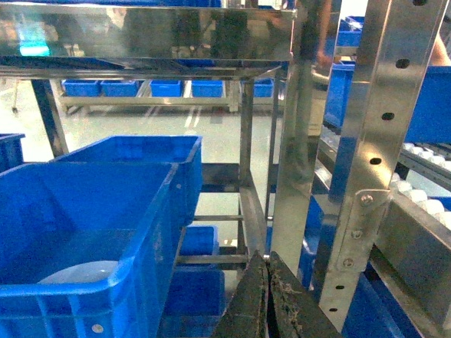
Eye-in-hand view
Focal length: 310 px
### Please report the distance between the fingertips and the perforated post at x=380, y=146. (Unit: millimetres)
About 273 millimetres

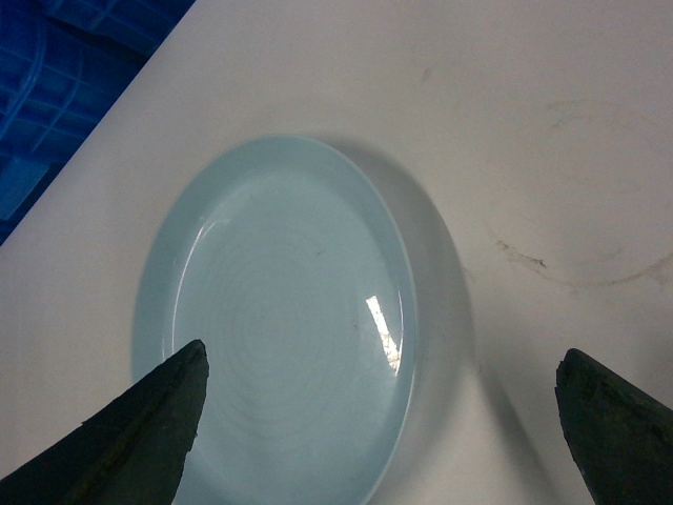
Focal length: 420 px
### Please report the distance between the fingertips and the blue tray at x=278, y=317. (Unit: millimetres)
About 112 millimetres

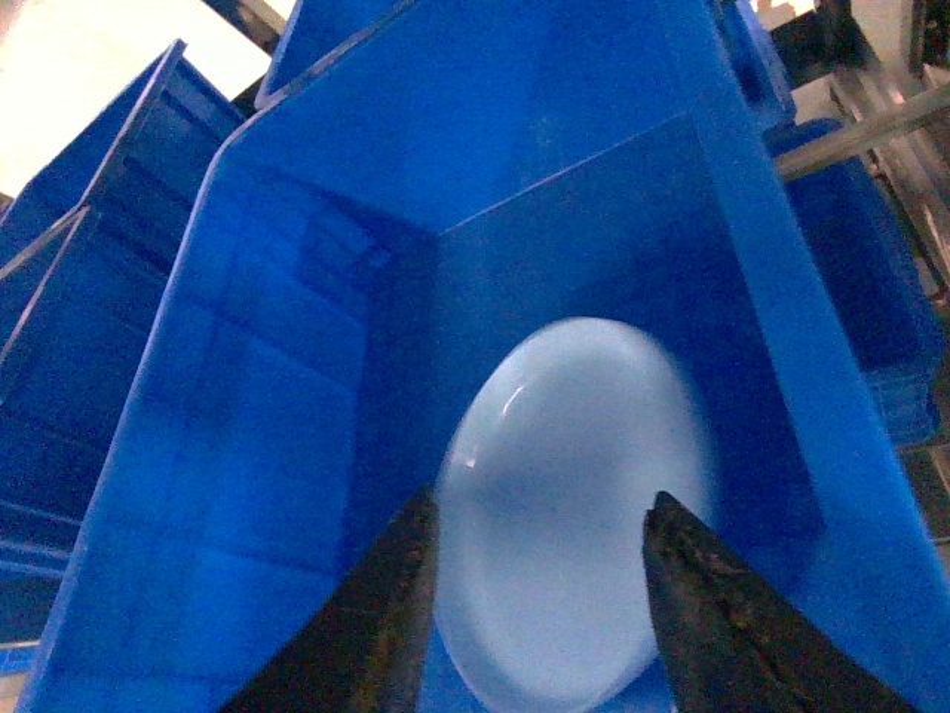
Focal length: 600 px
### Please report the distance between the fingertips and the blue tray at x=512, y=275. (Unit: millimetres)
About 349 millimetres

